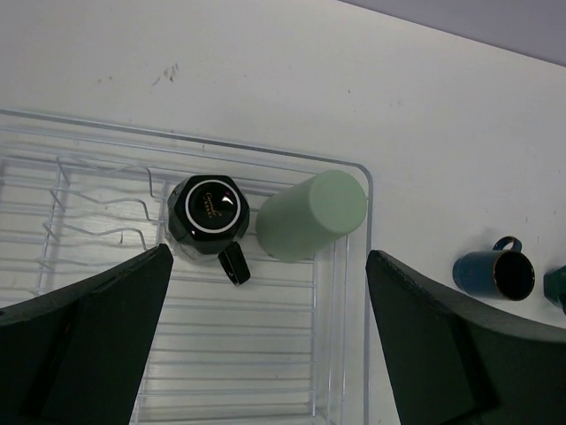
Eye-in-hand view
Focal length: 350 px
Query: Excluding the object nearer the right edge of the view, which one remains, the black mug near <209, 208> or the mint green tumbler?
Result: the black mug
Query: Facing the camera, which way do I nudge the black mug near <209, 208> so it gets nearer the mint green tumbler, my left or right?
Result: left
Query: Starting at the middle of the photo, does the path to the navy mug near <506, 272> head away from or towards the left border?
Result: away from
